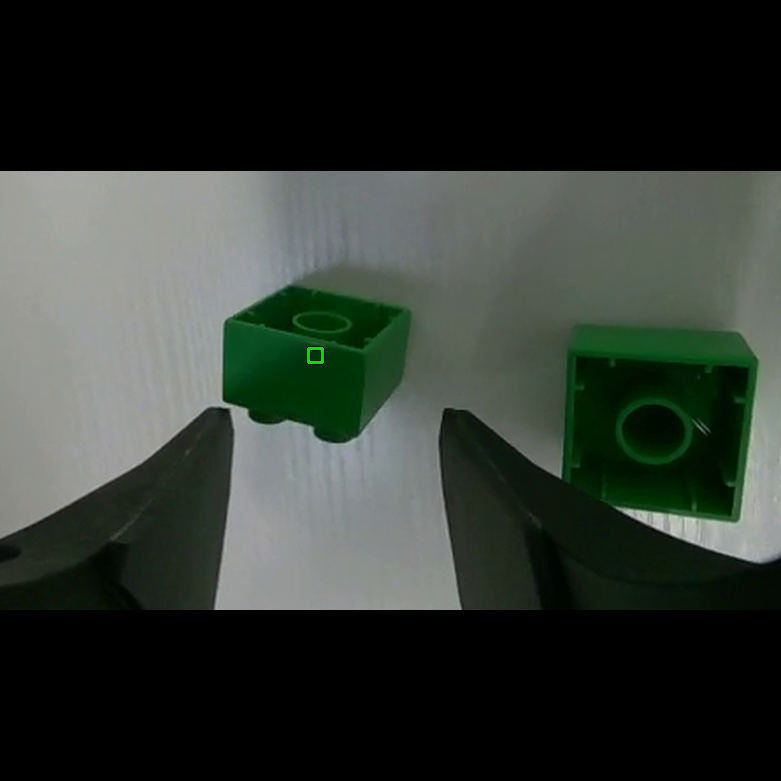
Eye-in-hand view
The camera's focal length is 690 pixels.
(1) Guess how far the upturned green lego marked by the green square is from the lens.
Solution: 13.8 centimeters from the camera.
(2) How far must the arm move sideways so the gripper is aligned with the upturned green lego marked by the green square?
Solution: About 0.4 centimeters left, I think.
